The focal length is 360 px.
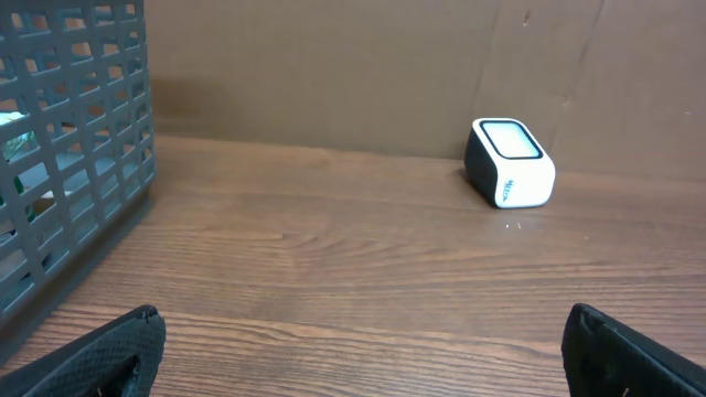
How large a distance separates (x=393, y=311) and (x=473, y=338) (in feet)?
0.232

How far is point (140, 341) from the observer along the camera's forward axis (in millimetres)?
89

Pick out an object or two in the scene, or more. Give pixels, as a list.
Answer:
- grey mesh basket wall [66,143]

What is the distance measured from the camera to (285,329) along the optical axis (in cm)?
29.4

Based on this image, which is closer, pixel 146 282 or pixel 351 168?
pixel 146 282

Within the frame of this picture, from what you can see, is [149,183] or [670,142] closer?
[149,183]

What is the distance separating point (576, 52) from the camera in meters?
0.531

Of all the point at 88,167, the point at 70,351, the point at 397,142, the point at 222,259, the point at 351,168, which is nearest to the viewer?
the point at 70,351

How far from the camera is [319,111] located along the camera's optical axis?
606 millimetres

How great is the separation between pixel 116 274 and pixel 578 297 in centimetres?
44.6

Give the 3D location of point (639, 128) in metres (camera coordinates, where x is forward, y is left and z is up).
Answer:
(0.584, -0.470, 0.118)

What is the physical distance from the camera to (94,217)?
309mm

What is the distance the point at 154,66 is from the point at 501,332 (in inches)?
24.79

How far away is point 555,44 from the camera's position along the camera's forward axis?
0.527 meters

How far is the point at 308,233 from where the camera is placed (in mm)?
409

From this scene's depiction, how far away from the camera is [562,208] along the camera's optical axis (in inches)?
19.65

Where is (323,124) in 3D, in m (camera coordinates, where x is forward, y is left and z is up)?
(0.616, 0.052, 0.130)

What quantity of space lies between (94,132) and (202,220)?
15.3 centimetres
